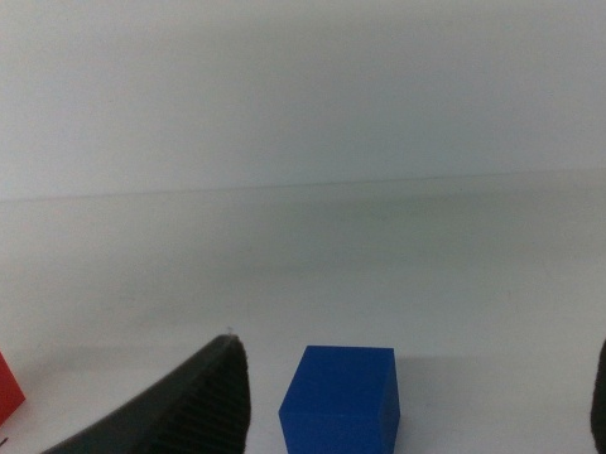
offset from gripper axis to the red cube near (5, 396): 24.4 cm left, 14.8 cm down
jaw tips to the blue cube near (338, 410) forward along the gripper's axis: 12.9 cm
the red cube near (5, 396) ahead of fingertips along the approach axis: 19.2 cm
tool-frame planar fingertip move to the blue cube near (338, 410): 3.1 cm left, 10.6 cm down
